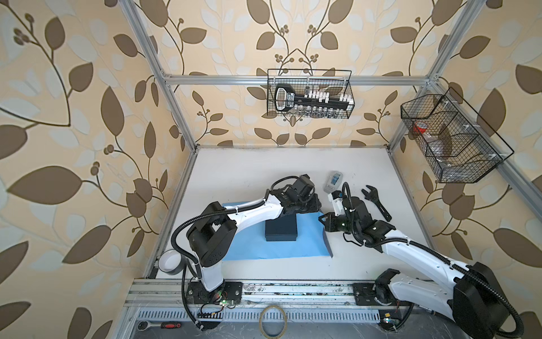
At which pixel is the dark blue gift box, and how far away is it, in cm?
(285, 229), 84.2 cm
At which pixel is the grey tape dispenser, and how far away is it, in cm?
(334, 178), 102.0 cm
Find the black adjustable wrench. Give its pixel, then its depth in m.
(373, 195), 1.004 m
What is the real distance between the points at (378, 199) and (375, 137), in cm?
39.9
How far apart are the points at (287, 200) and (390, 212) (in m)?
0.584
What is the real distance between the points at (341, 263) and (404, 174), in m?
0.635
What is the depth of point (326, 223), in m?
0.798
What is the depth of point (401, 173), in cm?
116.6
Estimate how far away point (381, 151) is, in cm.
121.6
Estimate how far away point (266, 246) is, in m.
0.876
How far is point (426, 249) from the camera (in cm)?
50.2
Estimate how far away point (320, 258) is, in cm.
84.7
